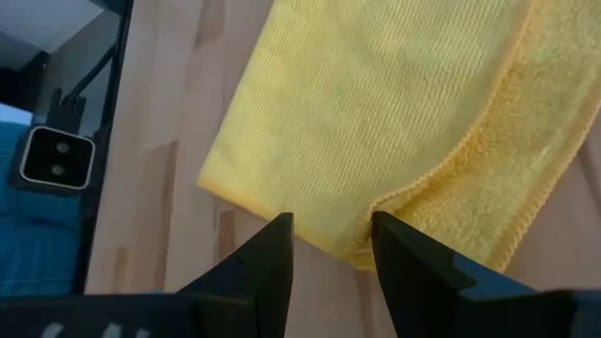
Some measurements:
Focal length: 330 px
[request] what depth is pixel (278, 70) at
[reply] 17.3 cm.
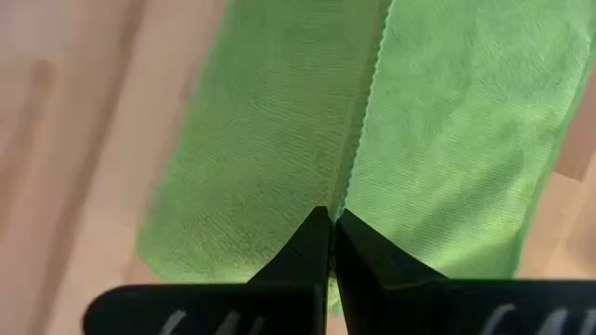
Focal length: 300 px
[request] what depth is pixel (65, 61) at
[reply] 19.1 cm.
